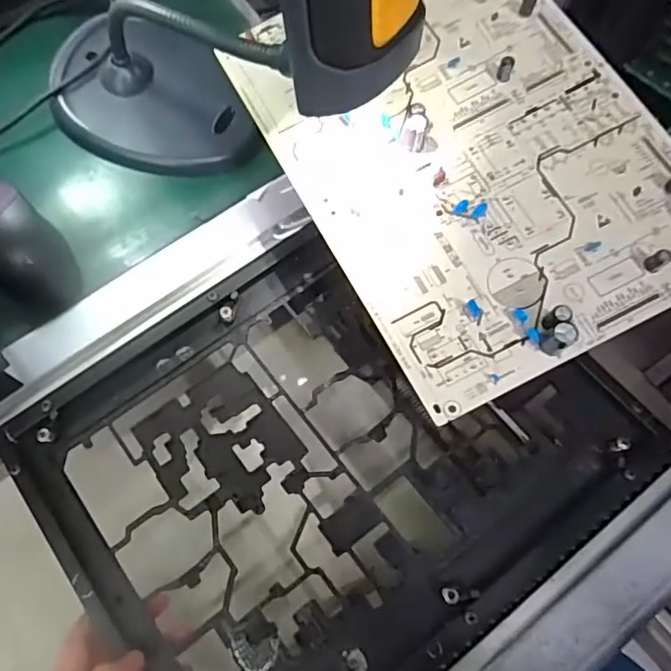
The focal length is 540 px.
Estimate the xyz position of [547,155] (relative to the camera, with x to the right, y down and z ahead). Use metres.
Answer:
(0.120, -0.104, 0.341)

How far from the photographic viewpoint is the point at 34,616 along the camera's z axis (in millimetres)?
374

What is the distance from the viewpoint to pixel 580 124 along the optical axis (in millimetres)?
347

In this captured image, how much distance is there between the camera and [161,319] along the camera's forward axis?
1.191 ft

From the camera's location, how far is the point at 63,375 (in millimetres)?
340

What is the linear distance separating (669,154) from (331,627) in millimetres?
329

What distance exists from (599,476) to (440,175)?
20.5cm

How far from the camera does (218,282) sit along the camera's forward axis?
375 mm

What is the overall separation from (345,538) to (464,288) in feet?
0.532

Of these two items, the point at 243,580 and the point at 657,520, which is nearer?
the point at 657,520

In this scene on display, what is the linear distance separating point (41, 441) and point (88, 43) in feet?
0.997

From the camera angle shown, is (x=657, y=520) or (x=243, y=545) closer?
(x=657, y=520)

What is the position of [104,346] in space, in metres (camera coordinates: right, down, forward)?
(-0.159, 0.008, 0.352)

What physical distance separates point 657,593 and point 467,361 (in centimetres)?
16.5

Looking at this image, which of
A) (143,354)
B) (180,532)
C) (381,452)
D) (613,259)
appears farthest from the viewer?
(381,452)

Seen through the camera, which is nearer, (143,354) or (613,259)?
(613,259)

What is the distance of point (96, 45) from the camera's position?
407 millimetres

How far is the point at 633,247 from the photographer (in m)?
0.325

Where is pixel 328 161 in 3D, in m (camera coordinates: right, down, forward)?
(-0.007, -0.107, 0.342)

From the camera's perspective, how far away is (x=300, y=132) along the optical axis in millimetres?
350

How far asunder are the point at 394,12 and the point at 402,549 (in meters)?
0.277

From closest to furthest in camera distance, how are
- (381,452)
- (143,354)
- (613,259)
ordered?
(613,259), (143,354), (381,452)

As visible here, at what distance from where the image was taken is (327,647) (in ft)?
0.981
